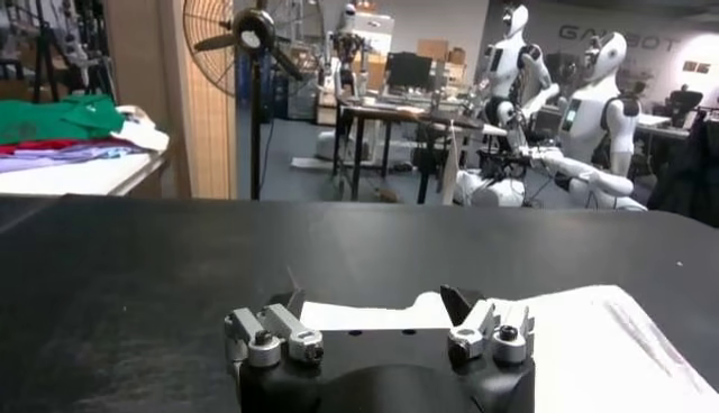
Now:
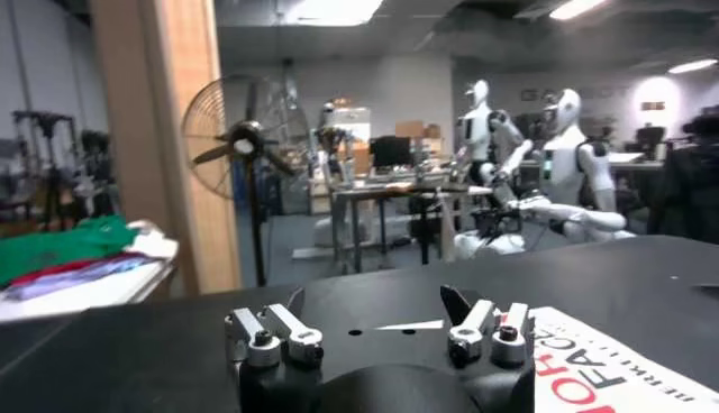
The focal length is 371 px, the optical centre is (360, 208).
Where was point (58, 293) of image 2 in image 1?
[35, 171]
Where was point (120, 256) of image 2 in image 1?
[107, 141]
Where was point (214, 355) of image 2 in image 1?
[192, 268]
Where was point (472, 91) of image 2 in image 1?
[510, 17]
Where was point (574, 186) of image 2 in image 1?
[592, 143]
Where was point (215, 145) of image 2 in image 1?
[219, 32]
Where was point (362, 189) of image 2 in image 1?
[371, 107]
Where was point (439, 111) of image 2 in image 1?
[468, 34]
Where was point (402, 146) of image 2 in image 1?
[422, 67]
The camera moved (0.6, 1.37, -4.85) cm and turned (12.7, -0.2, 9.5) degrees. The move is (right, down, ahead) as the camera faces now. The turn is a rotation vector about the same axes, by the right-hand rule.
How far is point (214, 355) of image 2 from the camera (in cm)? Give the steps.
In image 1: (192, 268)
Lens distortion: small
Corrected for the turn = (192, 268) rotated by (-12.7, 0.2, -9.5) degrees = (202, 386)
Parallax in y = 386 - 355 = 31 px
Pixels from centre = 386 - 208 = 178 px
Depth = (focal length · move down - pixels from centre · move ahead) / parallax = (371 · 1.37 - 178 · (-4.85)) / 31 = (508.27 - (-863.3)) / 31 = 1371.57 / 31 = 44.2 cm
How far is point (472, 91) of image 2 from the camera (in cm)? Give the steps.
In image 1: (510, 17)
Lens distortion: small
Corrected for the turn = (510, 17) rotated by (-12.7, 0.2, -9.5) degrees = (474, 92)
Parallax in x = 474 - 472 = 2 px, too small to triangulate
Depth by eye ≈ 291.4 cm
